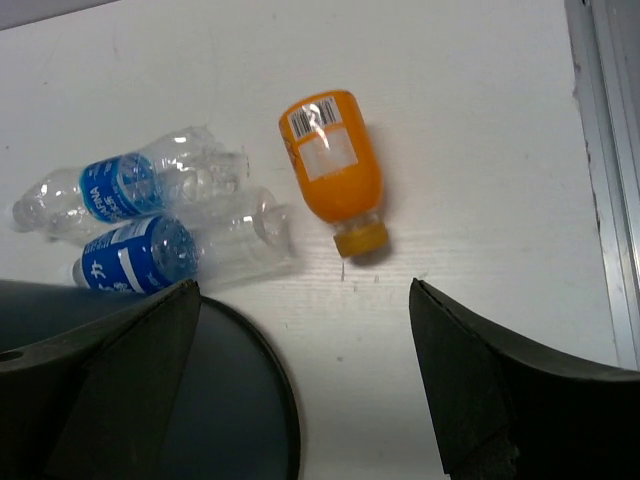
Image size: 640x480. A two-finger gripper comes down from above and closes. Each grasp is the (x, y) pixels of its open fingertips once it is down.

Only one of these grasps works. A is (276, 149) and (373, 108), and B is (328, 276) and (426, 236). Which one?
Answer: A

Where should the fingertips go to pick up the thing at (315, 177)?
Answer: [[290, 200], [393, 161]]

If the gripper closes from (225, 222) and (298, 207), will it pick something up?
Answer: Yes

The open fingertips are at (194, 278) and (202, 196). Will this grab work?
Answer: No

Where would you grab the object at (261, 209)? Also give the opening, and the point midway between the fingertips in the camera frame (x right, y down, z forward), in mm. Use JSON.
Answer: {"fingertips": [[245, 263], [279, 173]], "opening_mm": 80, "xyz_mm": [-48, -23, 325]}

